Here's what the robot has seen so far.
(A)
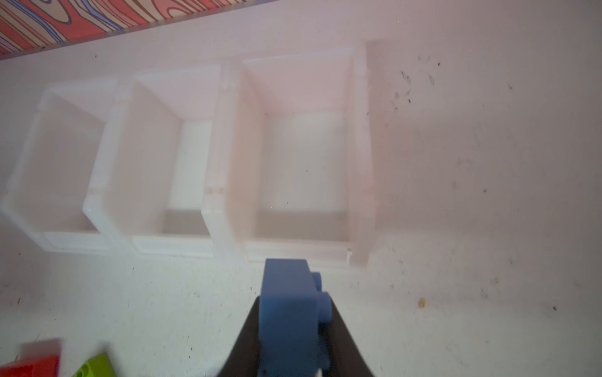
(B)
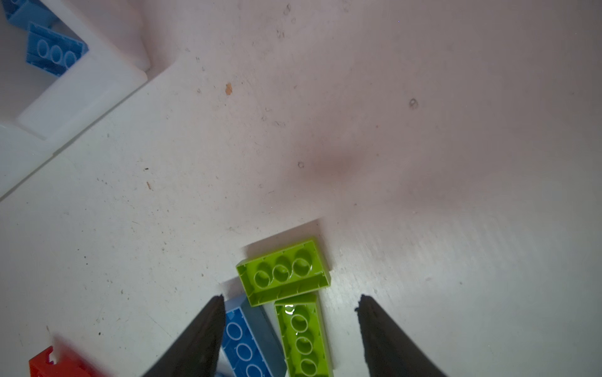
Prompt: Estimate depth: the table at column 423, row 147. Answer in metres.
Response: Approximately 0.128 meters.

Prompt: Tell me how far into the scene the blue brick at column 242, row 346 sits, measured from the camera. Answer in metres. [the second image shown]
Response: About 0.158 meters.

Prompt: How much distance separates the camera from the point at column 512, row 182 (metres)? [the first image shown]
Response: About 0.198 meters.

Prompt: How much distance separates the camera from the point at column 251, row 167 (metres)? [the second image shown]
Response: About 0.161 meters.

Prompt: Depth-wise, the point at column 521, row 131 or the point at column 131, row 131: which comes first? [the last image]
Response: The point at column 521, row 131 is the nearer one.

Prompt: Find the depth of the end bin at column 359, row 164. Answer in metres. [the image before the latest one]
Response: Estimated at 0.153 meters.

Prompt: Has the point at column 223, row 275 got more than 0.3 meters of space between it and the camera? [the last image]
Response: No

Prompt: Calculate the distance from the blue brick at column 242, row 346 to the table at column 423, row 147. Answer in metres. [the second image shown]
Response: About 0.180 meters, straight-line.

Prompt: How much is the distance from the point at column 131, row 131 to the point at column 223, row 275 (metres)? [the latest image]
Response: The distance is about 0.145 meters.

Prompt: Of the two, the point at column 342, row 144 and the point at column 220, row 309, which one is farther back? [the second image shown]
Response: I think the point at column 342, row 144.

